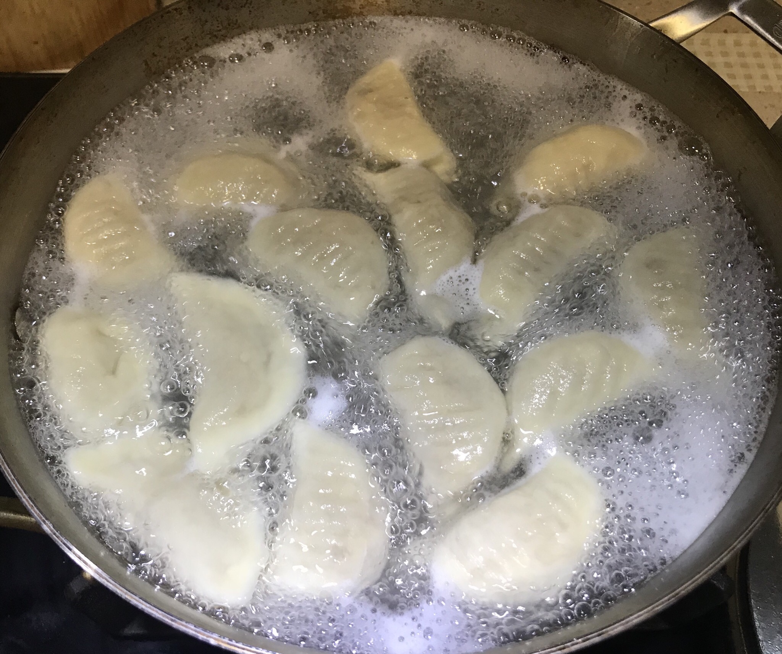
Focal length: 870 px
What distance separates the boiled dumpling at (180, 513) from the camera? Report lengths in inches.

Estimated at 12 inches.

Depth order question: does the point at (215, 46) come after the point at (285, 406) going away from the camera? Write 1 for yes and 0 for no.

1

7 inches — is the point at (16, 78) closer than that to the camera? Write 1 for yes and 0 for no.

0

Depth estimate for the point at (295, 341), please. Report lengths in inches.

I'd say 14 inches.

How far is the point at (295, 341) from the boiled dumpling at (180, 513)? Report lengths in inches.

roughly 3 inches

